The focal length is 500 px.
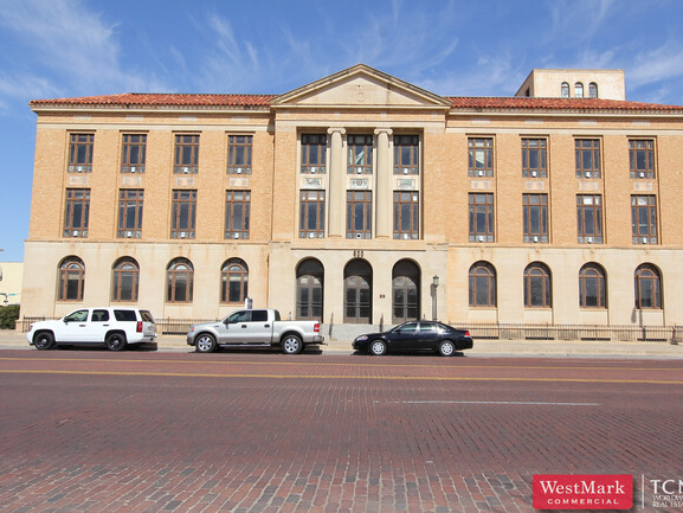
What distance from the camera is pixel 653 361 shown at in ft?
61.8

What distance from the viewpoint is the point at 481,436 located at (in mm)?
6595

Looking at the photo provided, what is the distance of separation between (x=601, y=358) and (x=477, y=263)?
1092 centimetres

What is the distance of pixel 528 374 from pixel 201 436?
9.55 meters

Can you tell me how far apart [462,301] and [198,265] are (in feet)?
53.0

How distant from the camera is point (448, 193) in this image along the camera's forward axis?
99.5 feet

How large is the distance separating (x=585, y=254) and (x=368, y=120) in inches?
610

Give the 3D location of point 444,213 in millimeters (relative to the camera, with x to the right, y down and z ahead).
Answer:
(6223, -2574, 29729)

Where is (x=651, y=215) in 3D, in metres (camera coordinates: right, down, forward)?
(19.15, -2.56, 30.06)

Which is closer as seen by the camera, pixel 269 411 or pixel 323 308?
pixel 269 411

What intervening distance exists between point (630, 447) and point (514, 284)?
80.3 feet

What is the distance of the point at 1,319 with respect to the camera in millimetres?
31347

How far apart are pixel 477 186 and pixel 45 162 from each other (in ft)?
88.2

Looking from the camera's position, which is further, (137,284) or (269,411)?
(137,284)

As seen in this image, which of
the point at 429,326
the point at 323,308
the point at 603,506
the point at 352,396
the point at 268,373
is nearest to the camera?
the point at 603,506

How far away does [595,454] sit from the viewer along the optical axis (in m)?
5.79

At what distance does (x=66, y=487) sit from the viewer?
15.7 feet

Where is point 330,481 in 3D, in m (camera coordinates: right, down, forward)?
(-0.10, 2.24, 4.93)

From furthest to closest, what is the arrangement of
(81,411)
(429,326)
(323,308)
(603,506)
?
1. (323,308)
2. (429,326)
3. (81,411)
4. (603,506)

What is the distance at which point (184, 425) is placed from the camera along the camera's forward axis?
713 cm

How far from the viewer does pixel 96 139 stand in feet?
103

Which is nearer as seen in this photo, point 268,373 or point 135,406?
point 135,406

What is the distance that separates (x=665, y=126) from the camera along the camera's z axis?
3025 cm
